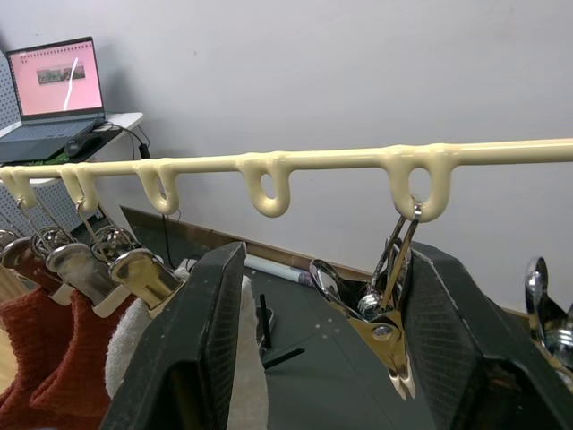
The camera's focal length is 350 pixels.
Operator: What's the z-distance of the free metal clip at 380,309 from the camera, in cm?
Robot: 9.7 cm, roughly.
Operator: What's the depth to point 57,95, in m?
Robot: 1.059 m from the camera.
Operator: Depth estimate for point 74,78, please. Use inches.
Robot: I'd say 40.8 in.
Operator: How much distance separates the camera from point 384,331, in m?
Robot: Around 0.099 m.
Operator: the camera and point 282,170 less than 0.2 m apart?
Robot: Yes.
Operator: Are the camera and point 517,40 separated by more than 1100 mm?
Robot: No.
